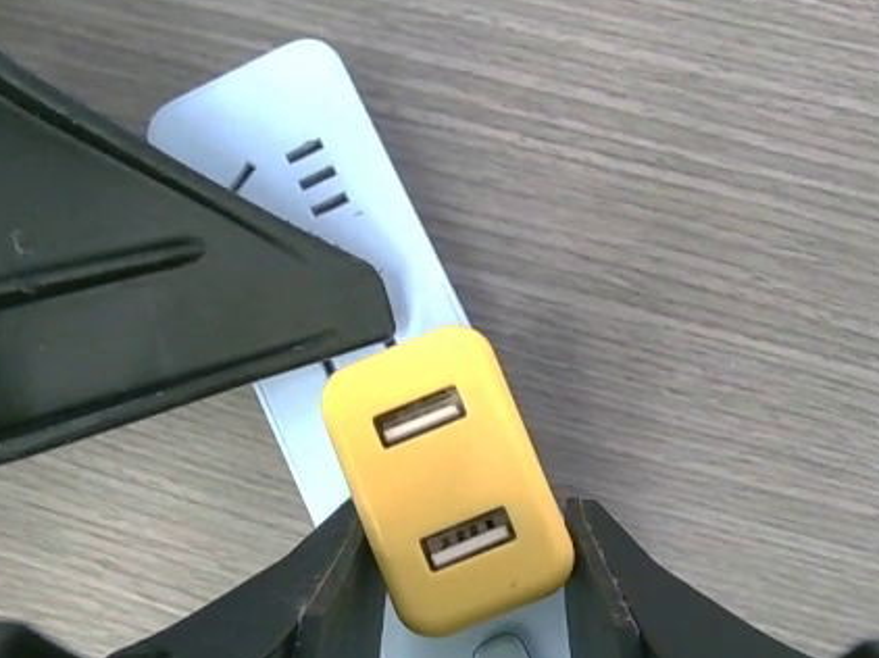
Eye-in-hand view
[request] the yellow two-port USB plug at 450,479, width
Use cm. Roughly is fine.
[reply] Close to 3 centimetres.
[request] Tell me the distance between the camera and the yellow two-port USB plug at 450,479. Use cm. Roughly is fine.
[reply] It's about 12 centimetres away.
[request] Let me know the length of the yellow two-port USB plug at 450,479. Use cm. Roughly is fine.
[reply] 4 centimetres end to end.
